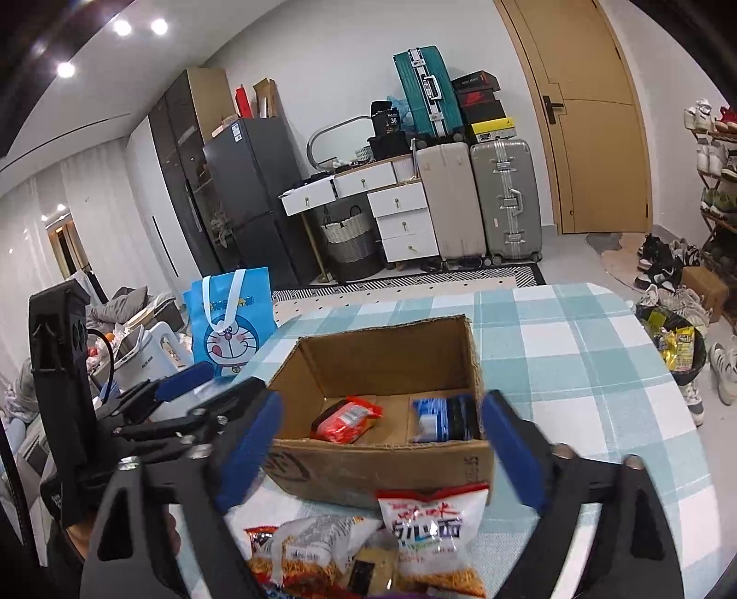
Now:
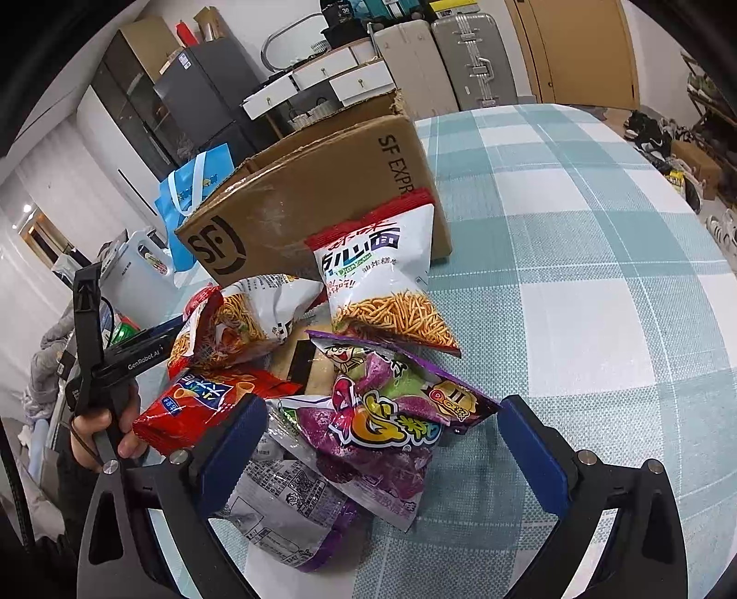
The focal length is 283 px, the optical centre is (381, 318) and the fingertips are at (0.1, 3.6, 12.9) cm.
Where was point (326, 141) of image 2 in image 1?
[420, 449]
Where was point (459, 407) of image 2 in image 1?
out of view
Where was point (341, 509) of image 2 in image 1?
out of view
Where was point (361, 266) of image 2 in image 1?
[430, 548]
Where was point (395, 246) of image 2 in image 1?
[458, 536]
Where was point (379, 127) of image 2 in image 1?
[467, 450]
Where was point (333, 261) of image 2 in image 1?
[405, 532]
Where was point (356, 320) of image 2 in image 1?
[422, 582]
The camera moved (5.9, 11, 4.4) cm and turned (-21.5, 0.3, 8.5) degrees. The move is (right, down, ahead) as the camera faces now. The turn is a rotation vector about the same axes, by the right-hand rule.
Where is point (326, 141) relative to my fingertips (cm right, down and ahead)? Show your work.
Same point in image 1: (420, 449)
Lens distortion: too large to triangulate
Estimated depth ~ 12.9 cm
Right of the camera ~ -3.0 cm
Down from the camera ~ -9.6 cm
From the fingertips = (right, down, depth) - fingertips = (-3.0, -9.6, 12.9) - (0.1, 3.6, 12.9) = (-3.1, -13.2, 0.0) cm
Between the fingers? no
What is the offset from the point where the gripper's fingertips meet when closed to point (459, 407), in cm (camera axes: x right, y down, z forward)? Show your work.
Same point in image 1: out of view, so can't triangulate
Estimated depth ~ 11.3 cm
Right of the camera ~ 3.3 cm
Down from the camera ~ 3.8 cm
From the fingertips = (right, down, depth) - fingertips = (3.3, 3.8, 11.3) - (0.1, 3.6, 12.9) = (3.2, 0.2, -1.6) cm
Between the fingers? maybe
